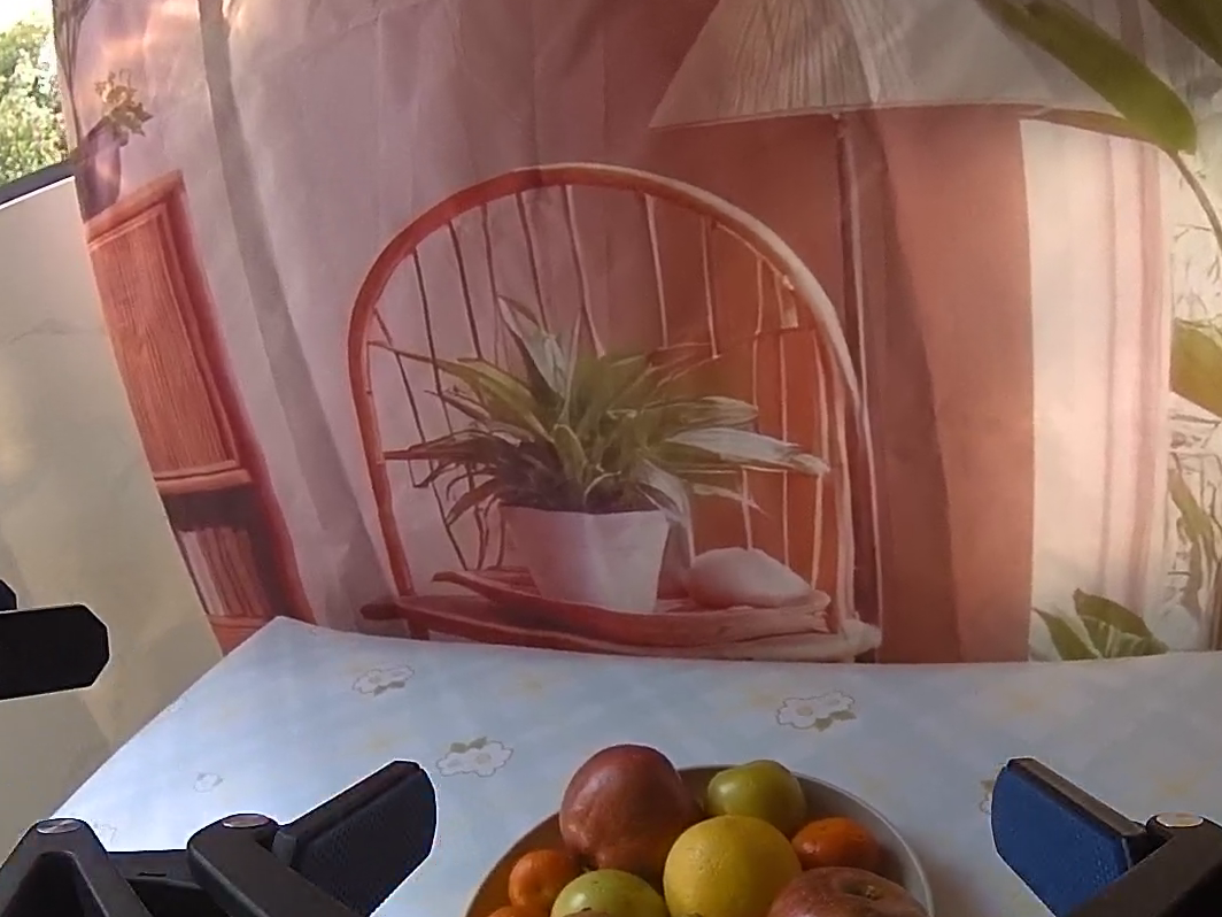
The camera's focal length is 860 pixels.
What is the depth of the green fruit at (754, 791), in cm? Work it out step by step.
Real size: about 4.3 cm
Edge pixels: (711, 779), (805, 805)
Size in the image = sqrt((805 - 711)^2 + (805 - 779)^2) = 98 px
Distance from the camera = focal length * real size / size in the image = 860 * 4.3 / 98 = 37.7 cm
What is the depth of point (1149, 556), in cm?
54.2
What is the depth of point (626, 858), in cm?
34.0
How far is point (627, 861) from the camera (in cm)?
34.0
